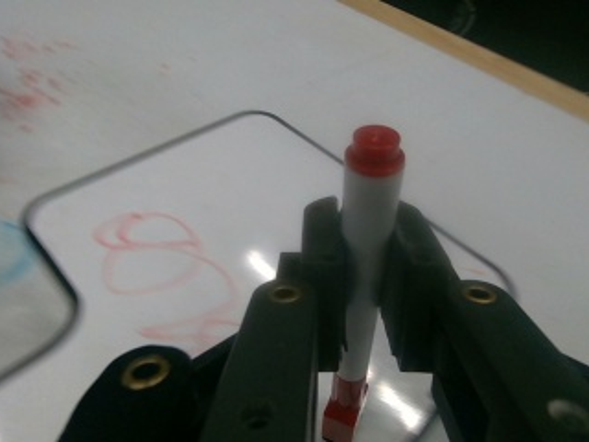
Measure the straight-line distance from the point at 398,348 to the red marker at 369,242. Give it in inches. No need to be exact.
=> About 1 in.
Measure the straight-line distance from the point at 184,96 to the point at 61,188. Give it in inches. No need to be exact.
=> About 4 in.
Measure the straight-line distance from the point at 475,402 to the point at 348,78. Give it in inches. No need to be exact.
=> About 12 in.
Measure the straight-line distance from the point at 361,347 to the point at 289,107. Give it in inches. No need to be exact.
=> About 9 in.
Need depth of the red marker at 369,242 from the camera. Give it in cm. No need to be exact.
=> About 8 cm.
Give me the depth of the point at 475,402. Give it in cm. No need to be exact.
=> About 6 cm.
